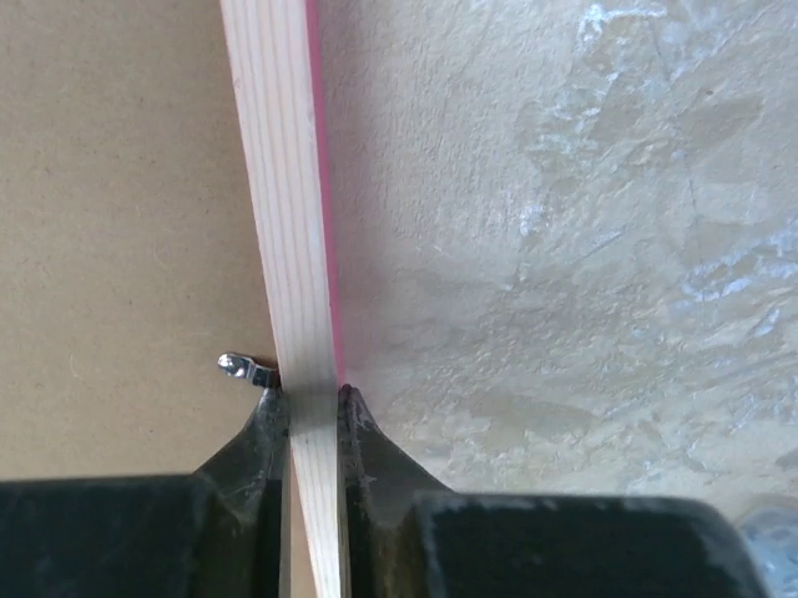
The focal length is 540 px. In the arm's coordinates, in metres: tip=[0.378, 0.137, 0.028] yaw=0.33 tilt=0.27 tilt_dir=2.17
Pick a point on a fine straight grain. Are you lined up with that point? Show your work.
Fine straight grain: at (268, 24)
Where the gripper would land: (320, 377)
Gap right in the picture ≈ -0.006 m
Gap up in the picture ≈ 0.093 m
Picture right, in the arm's axes = (cos(yaw), sin(yaw)) = (cos(0.33), sin(0.33)) = (0.946, 0.324)
Picture up, in the arm's axes = (-sin(yaw), cos(yaw)) = (-0.324, 0.946)
Move = gap right * picture right + gap up * picture up = -0.006 * (0.946, 0.324) + 0.093 * (-0.324, 0.946) = (-0.036, 0.086) m
Goal = tip + move = (0.378, 0.137) + (-0.036, 0.086) = (0.342, 0.223) m
Length of the move = sqrt((-0.036)^2 + 0.086^2) = 0.093 m
Lined up (within 0.02 m)? 0.093 >= 0.02, so no
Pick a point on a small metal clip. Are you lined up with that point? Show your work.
Small metal clip: at (238, 366)
Where the gripper would land: (320, 377)
Gap right in the picture ≈ -0.022 m
Gap up in the picture ≈ 0.006 m
Picture right, in the arm's axes = (cos(yaw), sin(yaw)) = (cos(0.33), sin(0.33)) = (0.946, 0.324)
Picture up, in the arm's axes = (-sin(yaw), cos(yaw)) = (-0.324, 0.946)
Move = gap right * picture right + gap up * picture up = -0.022 * (0.946, 0.324) + 0.006 * (-0.324, 0.946) = (-0.023, -0.001) m
Goal = tip + move = (0.378, 0.137) + (-0.023, -0.001) = (0.355, 0.136) m
Length of the move = sqrt((-0.023)^2 + (-0.001)^2) = 0.023 m
Lined up (within 0.02 m)? 0.023 >= 0.02, so no
